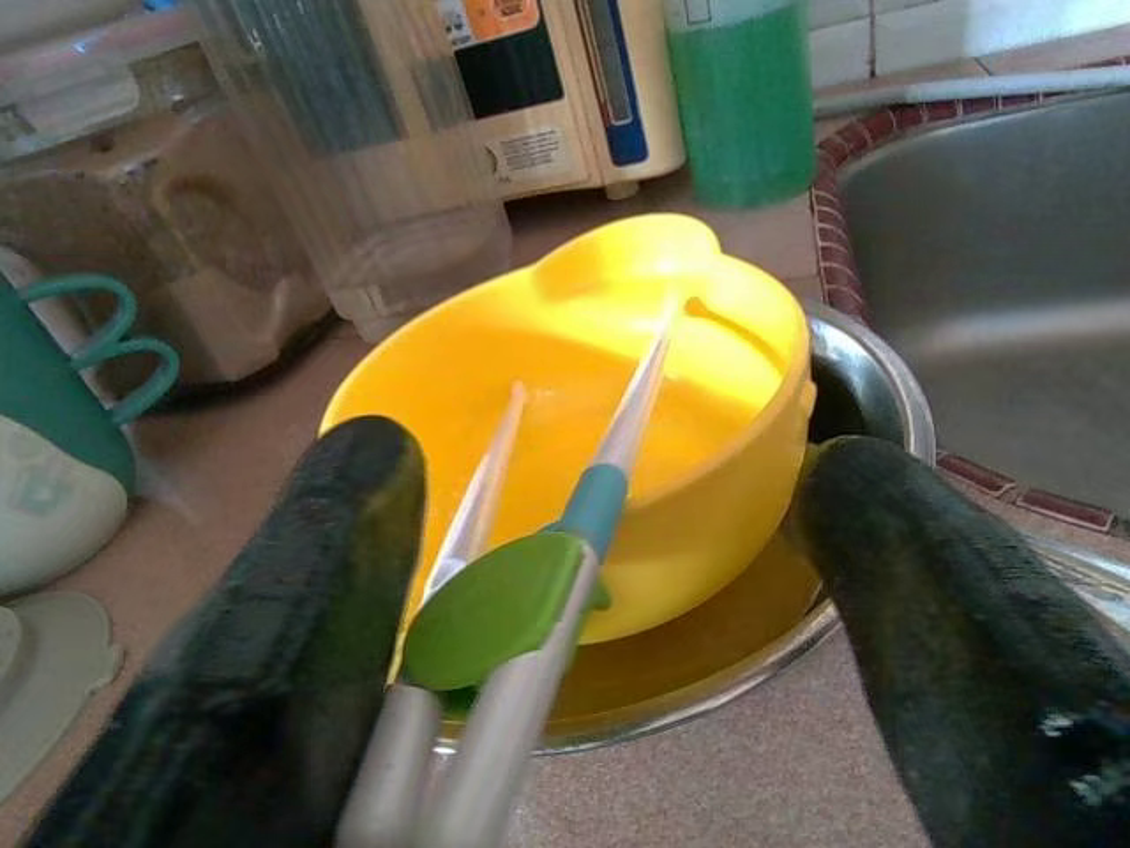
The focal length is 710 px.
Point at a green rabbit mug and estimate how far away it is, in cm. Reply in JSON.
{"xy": [67, 476], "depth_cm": 23.3}
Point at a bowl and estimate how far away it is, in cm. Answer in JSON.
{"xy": [562, 325], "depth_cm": 20.7}
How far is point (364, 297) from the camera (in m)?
0.316
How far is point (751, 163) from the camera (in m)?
0.329
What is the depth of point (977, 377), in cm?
43.5
